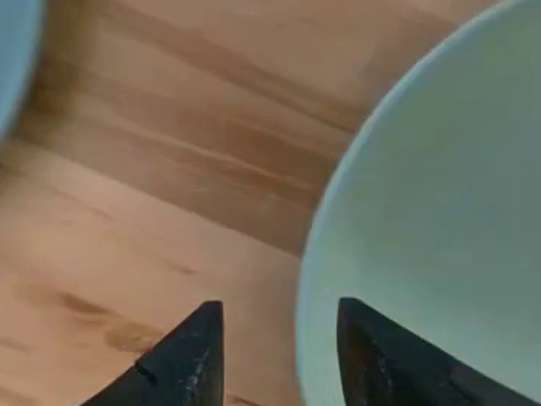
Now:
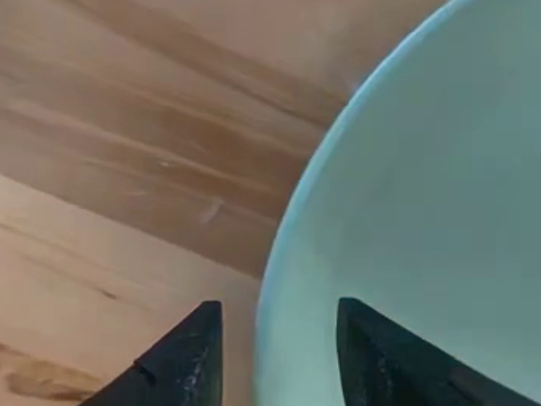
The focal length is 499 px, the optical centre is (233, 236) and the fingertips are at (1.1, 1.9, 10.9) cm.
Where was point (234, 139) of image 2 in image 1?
[282, 146]
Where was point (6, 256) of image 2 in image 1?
[110, 240]
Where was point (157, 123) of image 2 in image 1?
[223, 135]
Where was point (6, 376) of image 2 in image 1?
[107, 333]
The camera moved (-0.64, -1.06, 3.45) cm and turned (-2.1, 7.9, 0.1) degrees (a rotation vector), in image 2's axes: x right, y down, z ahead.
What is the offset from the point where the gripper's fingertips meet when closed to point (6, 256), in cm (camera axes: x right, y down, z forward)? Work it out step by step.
In image 1: (110, 240)
Lens distortion: small
With the camera's turn undone = (110, 240) rotated by (2.1, -7.9, -0.1) degrees = (34, 222)
Parallax in y = 222 - 256 = -34 px
Pixels from centre = 222 - 236 = -14 px
Depth = (focal length * move down - pixels from centre * move ahead) / parallax = (499 * (-1.06) - (-14) * 3.45) / (-34) = (-528.94 - (-48.3)) / (-34) = -480.64 / (-34) = 14.1 cm
Right of the camera = (x - centre x) * depth / focal length = (6 - 233) * 14.1 / 499 = -6.4 cm
Down from the camera = (y - centre y) * depth / focal length = (256 - 236) * 14.1 / 499 = 0.6 cm
Offset = (right, down, depth) - fingertips = (-6.4, 0.6, 14.1) - (1.1, 1.9, 10.9) = (-7.5, -1.3, 3.2) cm
Between the fingers? no
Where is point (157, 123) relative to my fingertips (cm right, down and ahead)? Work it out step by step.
In image 1: (223, 135)
Lens distortion: small
With the camera's turn undone = (223, 135) rotated by (2.1, -7.9, -0.1) degrees = (153, 114)
Parallax in y = 114 - 123 = -9 px, too small to triangulate
Depth ≈ 13.1 cm
Right of the camera = (x - centre x) * depth / focal length = (157 - 233) * 13.1 / 499 = -2.0 cm
Down from the camera = (y - centre y) * depth / focal length = (123 - 236) * 13.1 / 499 = -3.0 cm
Offset = (right, down, depth) - fingertips = (-2.0, -3.0, 13.1) - (1.1, 1.9, 10.9) = (-3.1, -4.9, 2.2) cm
Between the fingers? no
